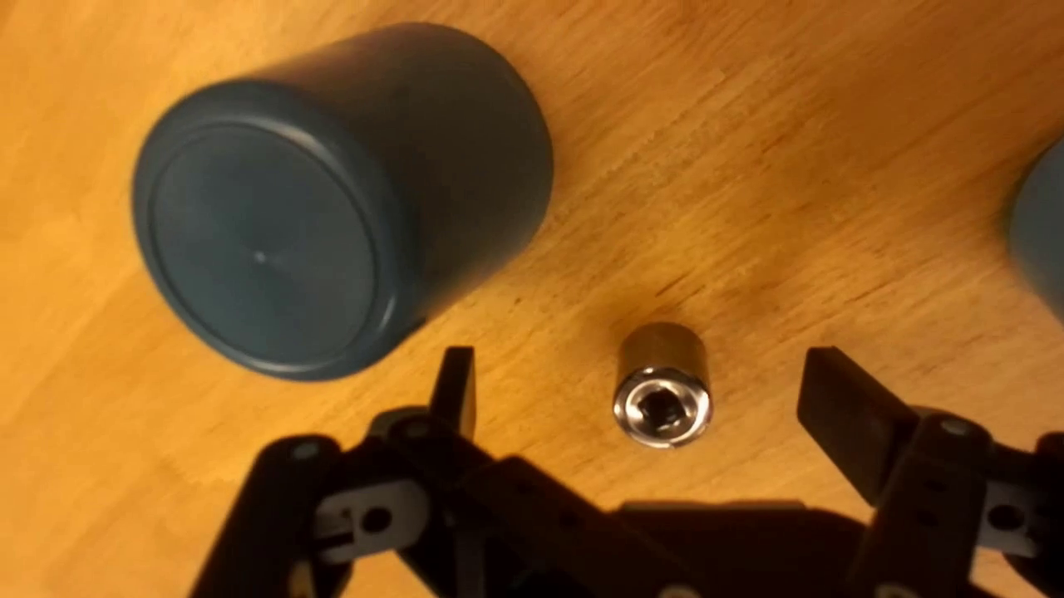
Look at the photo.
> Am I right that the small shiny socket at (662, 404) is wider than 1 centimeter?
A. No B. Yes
B.
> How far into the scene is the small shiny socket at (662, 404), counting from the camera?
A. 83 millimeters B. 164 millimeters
B.
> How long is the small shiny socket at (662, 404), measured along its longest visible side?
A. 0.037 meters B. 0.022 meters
A.
